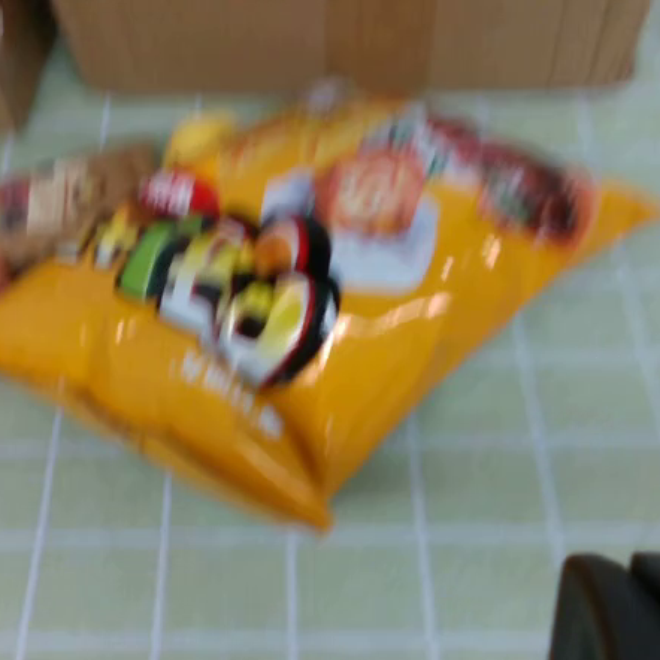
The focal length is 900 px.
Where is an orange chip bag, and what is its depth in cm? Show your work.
Location: (259, 317)
Edges: (190, 158), (415, 403)
Size in pixels = sqrt((415 - 190)**2 + (403 - 158)**2) = 333 px
True size ~ 12.7 cm
Depth = focal length * true size / size in pixels = 900 * 12.7 / 333 = 34.3 cm
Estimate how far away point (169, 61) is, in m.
0.46
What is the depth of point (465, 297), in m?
0.33
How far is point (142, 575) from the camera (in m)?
0.34
